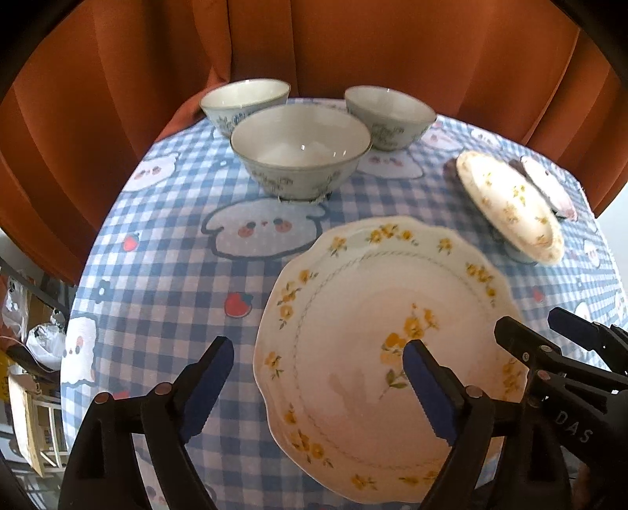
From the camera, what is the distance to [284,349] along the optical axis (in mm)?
148

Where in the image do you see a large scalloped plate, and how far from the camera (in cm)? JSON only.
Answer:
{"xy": [353, 313], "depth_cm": 17.7}

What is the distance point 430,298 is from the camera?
0.606 feet

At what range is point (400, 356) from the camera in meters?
0.165

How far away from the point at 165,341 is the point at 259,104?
0.875 feet

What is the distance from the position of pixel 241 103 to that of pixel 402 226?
307 mm

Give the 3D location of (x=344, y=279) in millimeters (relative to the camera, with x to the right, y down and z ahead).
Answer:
(21, 4, 183)

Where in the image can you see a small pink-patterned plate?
(550,188)

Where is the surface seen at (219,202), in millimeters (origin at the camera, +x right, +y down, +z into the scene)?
(-103, -77, 237)

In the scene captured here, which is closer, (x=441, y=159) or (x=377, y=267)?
(x=377, y=267)

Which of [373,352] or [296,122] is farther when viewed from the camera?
[296,122]

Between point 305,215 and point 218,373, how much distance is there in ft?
0.574

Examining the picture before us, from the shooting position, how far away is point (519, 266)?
222mm

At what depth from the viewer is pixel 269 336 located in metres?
0.141

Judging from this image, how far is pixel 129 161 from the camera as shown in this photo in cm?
35.4

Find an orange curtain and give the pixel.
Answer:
(353, 47)

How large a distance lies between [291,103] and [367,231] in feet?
1.110

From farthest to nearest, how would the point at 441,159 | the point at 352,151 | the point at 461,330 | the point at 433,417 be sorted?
the point at 441,159 > the point at 352,151 > the point at 461,330 > the point at 433,417

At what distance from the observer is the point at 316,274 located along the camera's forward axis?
0.565ft

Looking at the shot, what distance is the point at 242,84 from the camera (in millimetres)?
273
